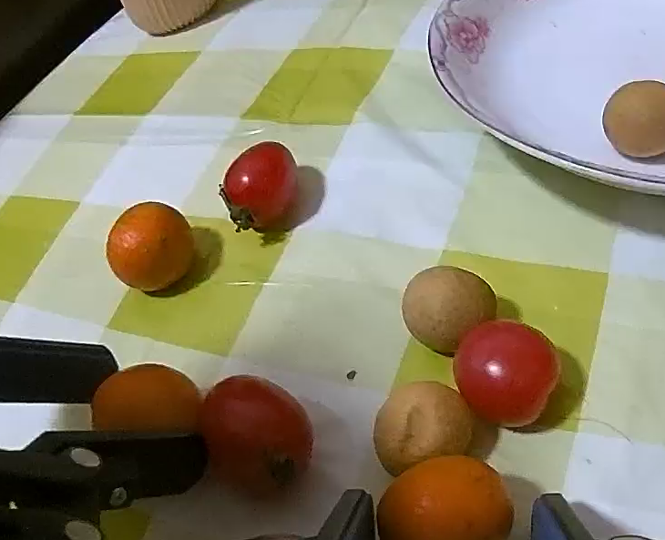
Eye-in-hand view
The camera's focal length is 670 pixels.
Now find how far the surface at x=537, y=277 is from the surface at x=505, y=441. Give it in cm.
5.8 cm
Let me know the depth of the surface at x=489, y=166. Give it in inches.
9.6 in
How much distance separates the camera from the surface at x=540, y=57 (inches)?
10.5 in
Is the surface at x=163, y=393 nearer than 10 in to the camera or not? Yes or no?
yes
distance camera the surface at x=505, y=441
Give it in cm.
17.7 cm
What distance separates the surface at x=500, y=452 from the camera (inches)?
6.9 in
